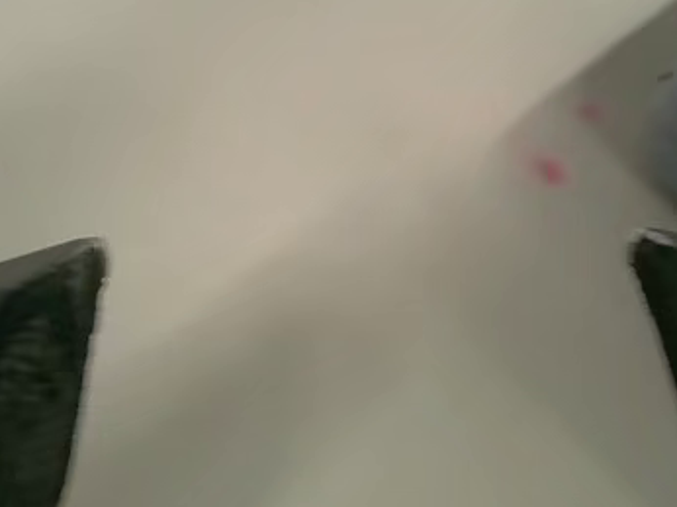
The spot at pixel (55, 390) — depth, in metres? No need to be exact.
0.08 metres.
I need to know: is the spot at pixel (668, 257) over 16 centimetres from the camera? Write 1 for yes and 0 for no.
0
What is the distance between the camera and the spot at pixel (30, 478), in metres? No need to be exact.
0.07 metres.
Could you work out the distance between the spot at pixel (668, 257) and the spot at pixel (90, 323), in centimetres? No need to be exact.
7 centimetres.
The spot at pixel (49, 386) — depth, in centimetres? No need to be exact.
8 centimetres.
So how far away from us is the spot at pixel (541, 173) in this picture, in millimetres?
214 millimetres.
